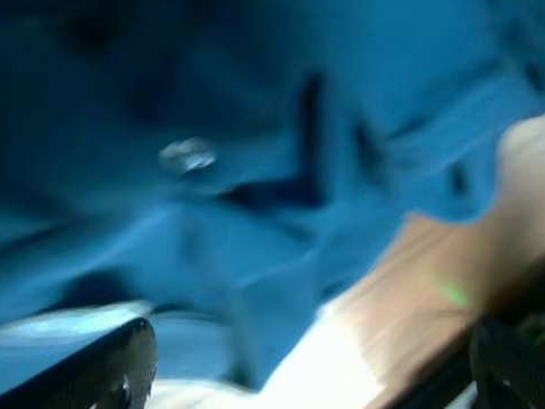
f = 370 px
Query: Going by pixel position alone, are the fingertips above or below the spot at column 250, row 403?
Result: above
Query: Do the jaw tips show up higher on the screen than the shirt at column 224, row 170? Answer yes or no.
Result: no
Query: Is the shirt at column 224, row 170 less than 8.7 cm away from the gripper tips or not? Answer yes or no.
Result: yes
